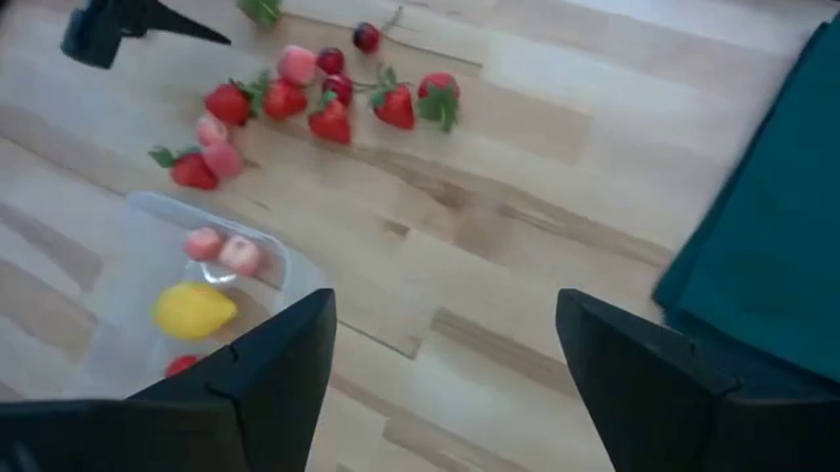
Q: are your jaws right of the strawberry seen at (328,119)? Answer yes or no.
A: yes
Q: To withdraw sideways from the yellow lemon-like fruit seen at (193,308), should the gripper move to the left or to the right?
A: right
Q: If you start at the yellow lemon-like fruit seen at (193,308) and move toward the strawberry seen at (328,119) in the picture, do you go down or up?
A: up
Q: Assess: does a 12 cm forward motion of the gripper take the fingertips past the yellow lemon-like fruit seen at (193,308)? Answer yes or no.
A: no
